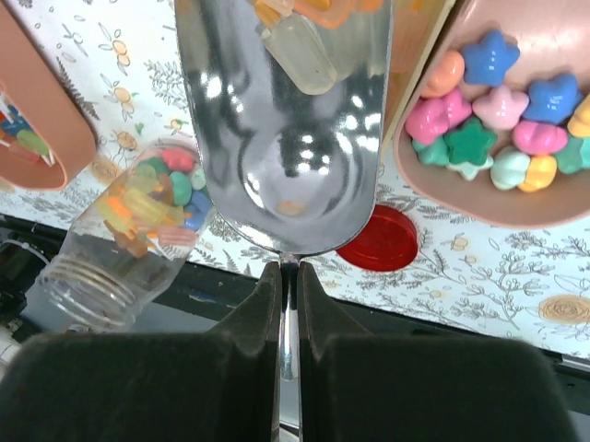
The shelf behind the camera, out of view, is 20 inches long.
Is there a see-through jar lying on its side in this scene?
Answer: Yes, there is.
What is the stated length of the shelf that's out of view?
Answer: 20 inches.
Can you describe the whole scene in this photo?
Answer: A black gripper is holding a shiny metal scoop over a white surface printed with plants and flowers. Around it are pinkish containers, one holding colorful star-shaped and rounded pieces, and a clear jar on its side with more colorful pieces in it. A red round object also lies on the printed surface.
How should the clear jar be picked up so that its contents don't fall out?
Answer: Gently, tilting its mouth upward.
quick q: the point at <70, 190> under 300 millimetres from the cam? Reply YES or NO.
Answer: NO
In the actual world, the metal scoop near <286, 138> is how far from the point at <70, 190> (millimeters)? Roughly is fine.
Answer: 345
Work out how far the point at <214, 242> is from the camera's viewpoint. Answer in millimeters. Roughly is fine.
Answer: 360
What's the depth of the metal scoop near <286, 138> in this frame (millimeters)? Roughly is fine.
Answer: 113
